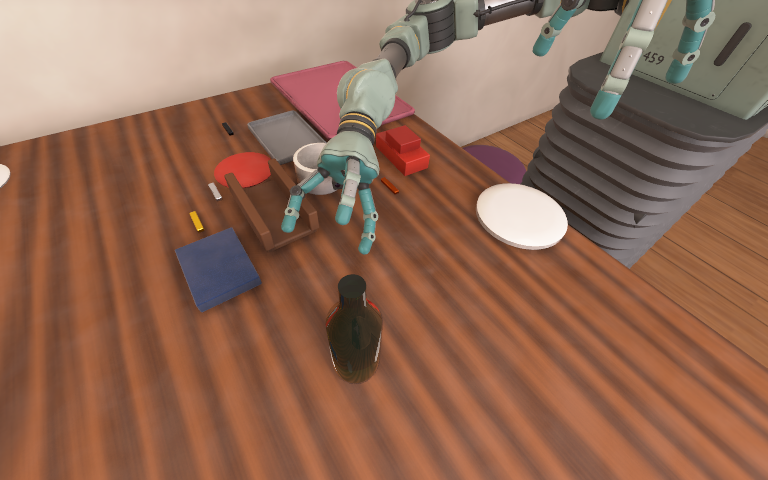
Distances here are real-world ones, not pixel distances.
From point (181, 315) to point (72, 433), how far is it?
0.526ft

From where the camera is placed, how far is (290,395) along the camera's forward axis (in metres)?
0.415

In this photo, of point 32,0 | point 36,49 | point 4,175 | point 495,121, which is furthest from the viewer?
point 495,121

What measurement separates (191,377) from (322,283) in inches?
8.05

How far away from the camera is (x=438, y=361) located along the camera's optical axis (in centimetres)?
45.0

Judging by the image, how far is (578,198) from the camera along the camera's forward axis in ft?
2.430

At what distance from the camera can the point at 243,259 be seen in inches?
20.49

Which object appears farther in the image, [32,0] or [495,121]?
[495,121]

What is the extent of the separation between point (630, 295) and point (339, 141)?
50.7 cm

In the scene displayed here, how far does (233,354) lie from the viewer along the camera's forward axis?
1.458ft

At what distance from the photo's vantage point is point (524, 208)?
0.626 m

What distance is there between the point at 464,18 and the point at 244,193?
1.784 feet

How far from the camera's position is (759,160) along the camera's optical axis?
2.197 m

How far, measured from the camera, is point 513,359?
0.456 m

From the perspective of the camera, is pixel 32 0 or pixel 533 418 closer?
pixel 533 418

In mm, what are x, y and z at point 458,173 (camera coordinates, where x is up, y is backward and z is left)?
(140, -714, -157)

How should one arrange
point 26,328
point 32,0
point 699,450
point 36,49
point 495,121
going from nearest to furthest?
point 699,450, point 26,328, point 32,0, point 36,49, point 495,121

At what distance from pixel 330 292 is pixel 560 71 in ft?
8.080

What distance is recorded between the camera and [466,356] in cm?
45.6

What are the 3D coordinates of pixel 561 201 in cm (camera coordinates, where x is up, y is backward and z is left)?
(8.7, -77.1, -40.3)

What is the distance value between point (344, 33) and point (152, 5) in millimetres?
599

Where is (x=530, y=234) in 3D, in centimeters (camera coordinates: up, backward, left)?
(0.9, -58.4, -25.2)

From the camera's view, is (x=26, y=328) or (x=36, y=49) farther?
(x=36, y=49)
